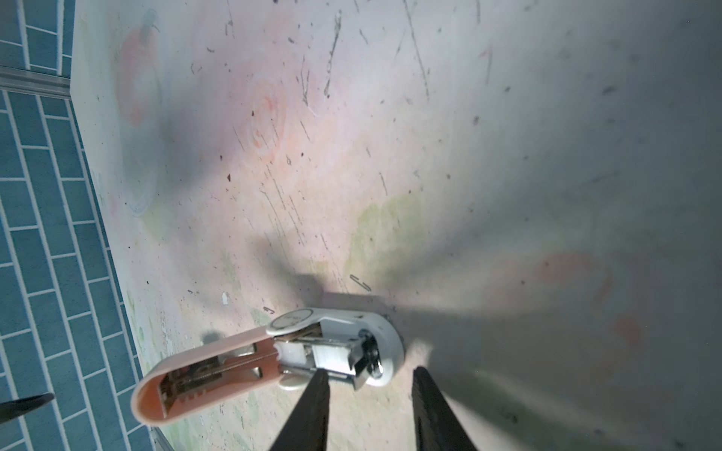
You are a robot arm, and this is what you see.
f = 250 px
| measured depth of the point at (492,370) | 8.2 centimeters |
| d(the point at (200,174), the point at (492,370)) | 22.2 centimeters |
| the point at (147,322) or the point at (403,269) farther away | The point at (147,322) |
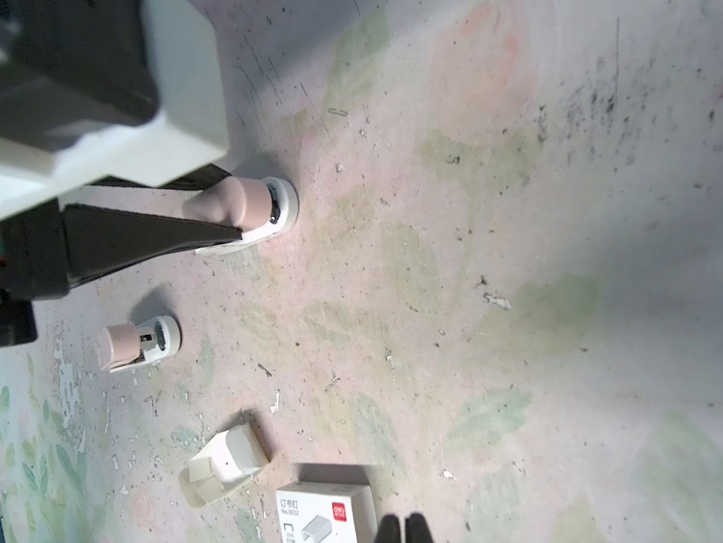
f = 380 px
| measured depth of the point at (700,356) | 11.2 centimeters |
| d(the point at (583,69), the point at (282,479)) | 24.1 centimeters |
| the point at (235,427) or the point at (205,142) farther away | The point at (235,427) |
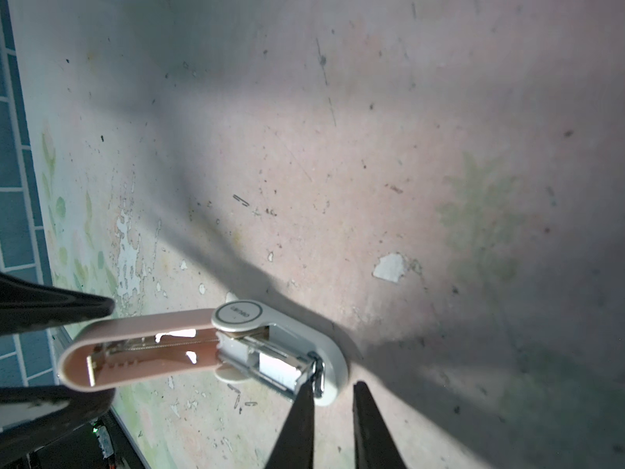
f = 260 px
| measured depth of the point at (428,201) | 8.0 centimeters |
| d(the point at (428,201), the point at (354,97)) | 4.2 centimeters |
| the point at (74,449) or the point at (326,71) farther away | The point at (74,449) |
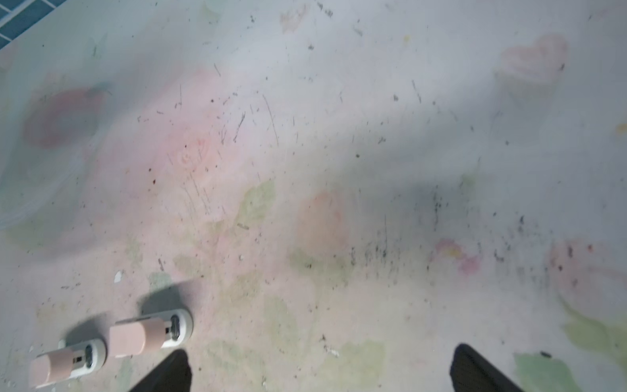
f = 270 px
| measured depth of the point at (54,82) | 38.4 centimeters |
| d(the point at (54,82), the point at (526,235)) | 56.1 centimeters |
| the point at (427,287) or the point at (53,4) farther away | The point at (53,4) |
